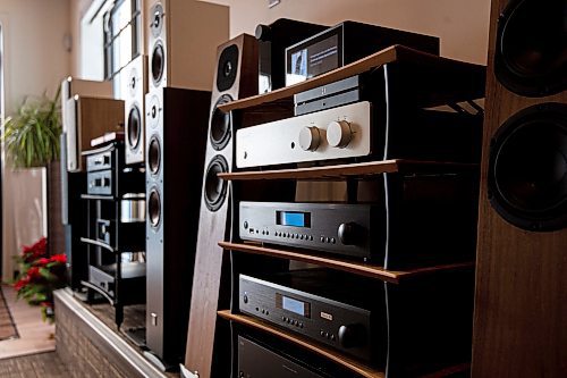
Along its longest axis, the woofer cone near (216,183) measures 0.19 m.
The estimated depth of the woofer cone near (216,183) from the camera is 2.97 m.
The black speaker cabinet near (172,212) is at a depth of 3.24 m.
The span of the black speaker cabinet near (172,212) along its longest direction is 1.01 m.
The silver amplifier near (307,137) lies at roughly 2.22 m from the camera.
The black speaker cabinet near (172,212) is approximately 0.19 m in width.
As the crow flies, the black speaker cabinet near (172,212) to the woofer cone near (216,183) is 0.34 m.
